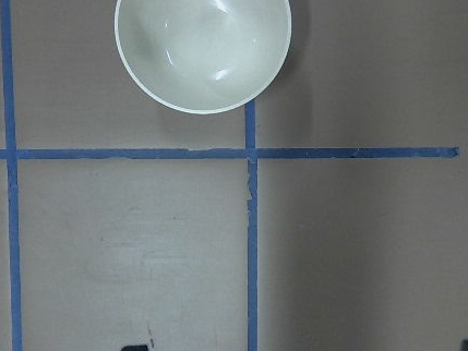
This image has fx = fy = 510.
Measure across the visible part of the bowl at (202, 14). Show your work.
Actual span: about 15.2 cm
Opposite edges: (115, 24), (290, 24)
Apparent span = 290 - 115 = 175 px
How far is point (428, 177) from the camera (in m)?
0.507
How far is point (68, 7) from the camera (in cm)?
49.7
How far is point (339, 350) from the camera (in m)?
0.520
